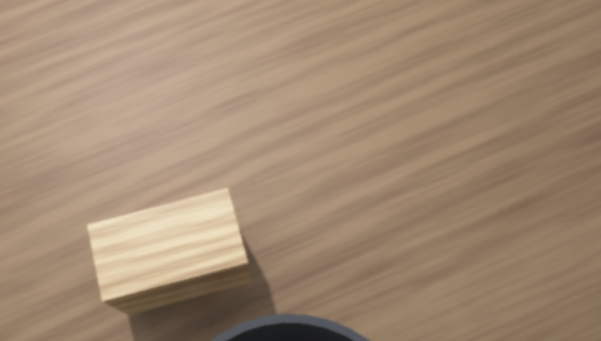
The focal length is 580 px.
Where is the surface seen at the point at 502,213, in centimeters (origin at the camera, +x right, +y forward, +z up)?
(10.7, 32.7, -2.4)

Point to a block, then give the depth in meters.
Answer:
(169, 253), 0.257 meters

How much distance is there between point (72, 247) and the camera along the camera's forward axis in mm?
306

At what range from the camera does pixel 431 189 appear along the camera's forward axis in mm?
329

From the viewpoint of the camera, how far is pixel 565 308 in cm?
31.0

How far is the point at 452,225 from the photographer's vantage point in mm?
323

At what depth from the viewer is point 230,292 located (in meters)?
0.302

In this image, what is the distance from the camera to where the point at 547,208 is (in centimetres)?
32.9

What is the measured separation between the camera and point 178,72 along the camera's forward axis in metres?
0.347

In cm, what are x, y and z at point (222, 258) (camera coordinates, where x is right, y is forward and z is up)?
(-3.5, 25.8, -4.0)

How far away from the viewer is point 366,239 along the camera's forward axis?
1.040ft

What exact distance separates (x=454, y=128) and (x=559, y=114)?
0.192ft
